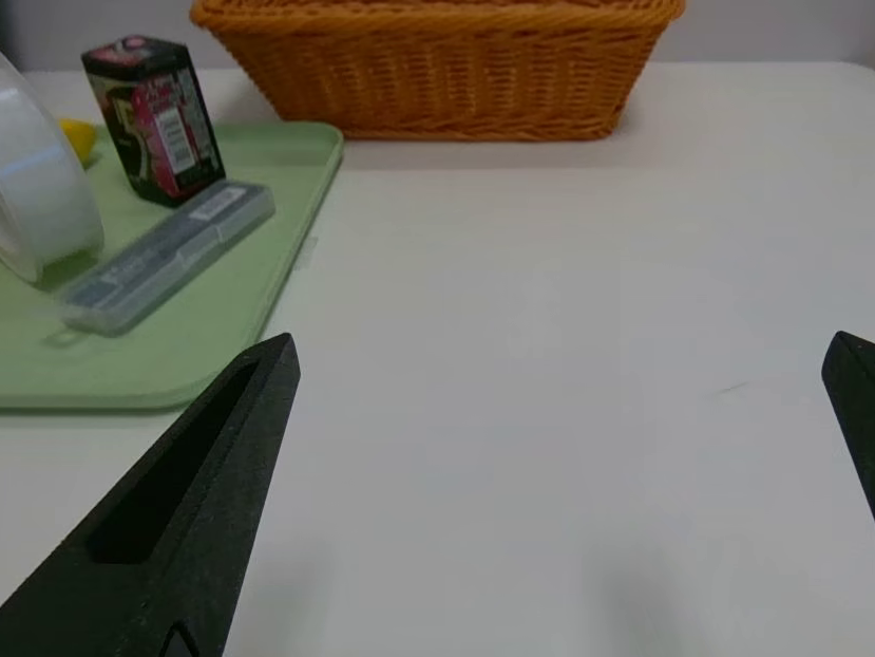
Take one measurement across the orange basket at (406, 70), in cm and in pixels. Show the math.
True size ≈ 24.2 cm
Edge pixels: (245, 70), (641, 70)
Size in the image = 641 - 245 = 396 px
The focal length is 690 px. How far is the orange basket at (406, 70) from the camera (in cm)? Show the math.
Depth = focal length × true size / size in the image = 690 × 24.2 / 396 = 42.2 cm
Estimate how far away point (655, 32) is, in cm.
38.8
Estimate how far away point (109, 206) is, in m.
0.391
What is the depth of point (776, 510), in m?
0.228
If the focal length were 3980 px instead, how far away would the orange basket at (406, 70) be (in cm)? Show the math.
Depth = focal length × true size / size in the image = 3980 × 24.2 / 396 = 243.2 cm
